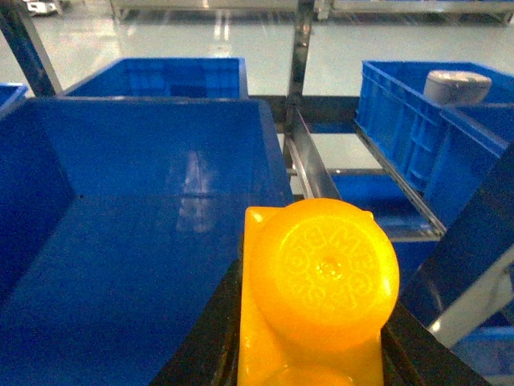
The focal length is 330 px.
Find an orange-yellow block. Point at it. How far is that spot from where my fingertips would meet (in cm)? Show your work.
Where the fingertips would meet: at (290, 273), depth ≈ 10.0 cm
Orange-yellow block: at (321, 277), depth ≈ 6.4 cm
Forward = object depth − fingertip depth = 6.4 − 10.0 = -3.6 cm
Right of the fingertips ≈ 0.3 cm
Down from the fingertips ≈ -0.7 cm
Straight-line distance = √(forward² + right² + down²) = √((-3.6)² + 0.3² + (-0.7)²) = 3.7 cm
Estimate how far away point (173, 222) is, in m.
0.507
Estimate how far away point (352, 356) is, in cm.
6.7
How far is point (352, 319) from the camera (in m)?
0.061
